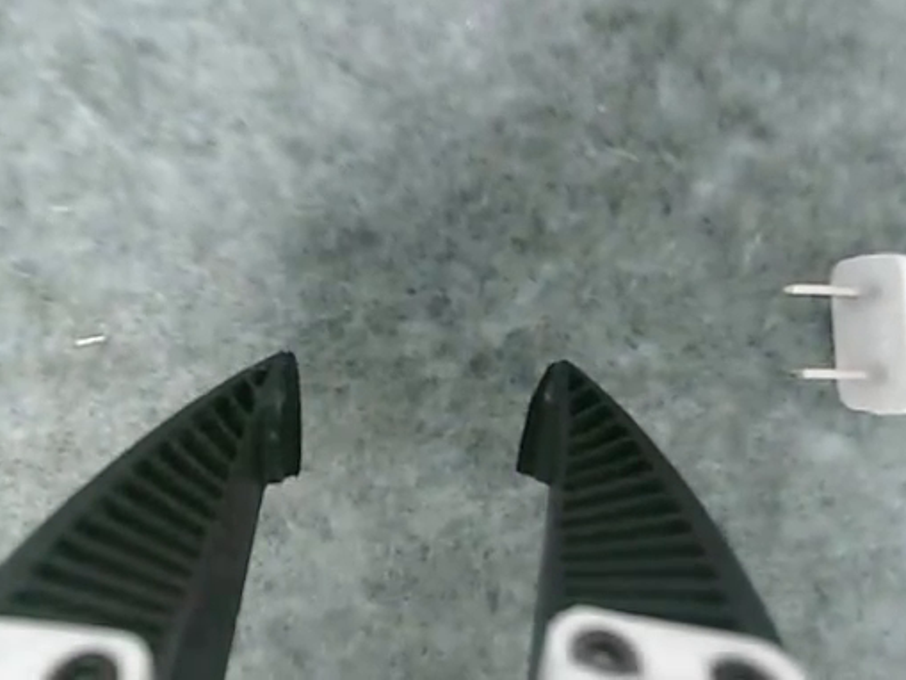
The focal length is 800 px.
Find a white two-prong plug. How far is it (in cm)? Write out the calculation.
Position in the image: (873, 333)
Endpoints: (852, 259), (852, 408)
Span in pixels = 408 - 259 = 149 px
Real span: about 2.4 cm
Distance from the camera = focal length * real span / span in pixels = 800 * 2.4 / 149 = 12.9 cm
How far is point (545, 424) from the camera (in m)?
0.115
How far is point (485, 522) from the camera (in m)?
0.140
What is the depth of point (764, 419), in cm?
13.9
